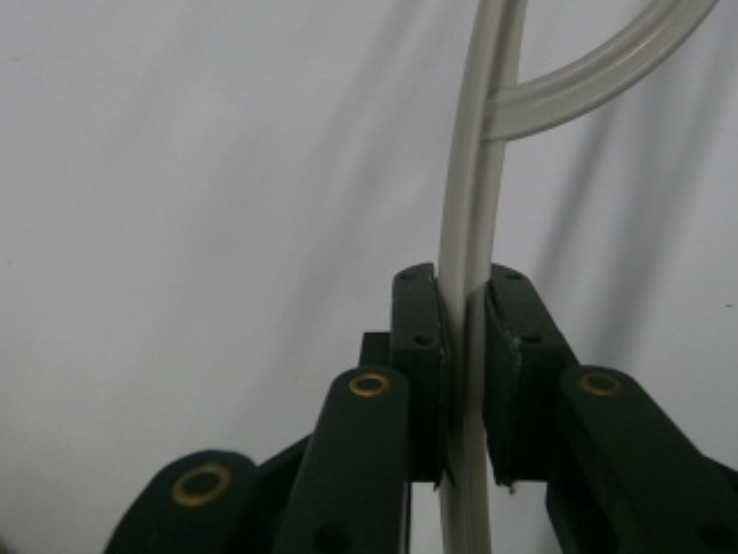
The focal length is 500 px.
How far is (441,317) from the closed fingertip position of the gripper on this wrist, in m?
0.024

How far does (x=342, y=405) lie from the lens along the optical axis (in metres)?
0.069

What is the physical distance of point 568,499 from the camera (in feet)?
0.225

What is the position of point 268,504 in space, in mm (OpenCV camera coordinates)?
(-12, 28, 63)

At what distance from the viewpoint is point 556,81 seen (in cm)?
8.5

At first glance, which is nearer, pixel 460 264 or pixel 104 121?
pixel 460 264

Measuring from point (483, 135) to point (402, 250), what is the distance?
99 millimetres

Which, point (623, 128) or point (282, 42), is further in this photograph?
point (282, 42)

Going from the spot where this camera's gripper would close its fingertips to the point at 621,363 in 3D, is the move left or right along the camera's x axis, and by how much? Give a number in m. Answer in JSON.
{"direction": "right", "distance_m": 0.064}

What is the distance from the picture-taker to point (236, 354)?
0.193 meters

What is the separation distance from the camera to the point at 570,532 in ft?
0.217

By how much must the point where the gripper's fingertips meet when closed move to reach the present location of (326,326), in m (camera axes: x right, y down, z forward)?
(-0.034, 0.011, 0.074)

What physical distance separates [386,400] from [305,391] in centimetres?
11.8

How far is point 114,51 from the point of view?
0.255 metres

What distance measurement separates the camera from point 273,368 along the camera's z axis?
0.188m

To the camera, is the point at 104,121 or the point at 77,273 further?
the point at 104,121

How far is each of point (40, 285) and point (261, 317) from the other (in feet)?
0.349

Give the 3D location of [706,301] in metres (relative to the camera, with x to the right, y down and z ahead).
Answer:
(0.111, 0.008, 0.155)

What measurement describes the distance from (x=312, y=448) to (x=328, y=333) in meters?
0.125

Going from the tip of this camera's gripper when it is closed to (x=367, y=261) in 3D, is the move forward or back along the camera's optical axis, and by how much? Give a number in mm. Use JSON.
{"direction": "forward", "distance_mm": 77}

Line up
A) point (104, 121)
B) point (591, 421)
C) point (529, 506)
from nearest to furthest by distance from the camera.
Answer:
point (591, 421), point (529, 506), point (104, 121)

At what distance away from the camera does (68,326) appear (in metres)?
0.216

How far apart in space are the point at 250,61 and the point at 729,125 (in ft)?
0.651

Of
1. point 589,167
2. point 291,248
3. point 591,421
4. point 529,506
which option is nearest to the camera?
point 591,421

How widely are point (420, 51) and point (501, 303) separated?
0.159 meters

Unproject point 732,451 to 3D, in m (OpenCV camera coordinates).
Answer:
(0.110, 0.053, 0.142)

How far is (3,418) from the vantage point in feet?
0.695
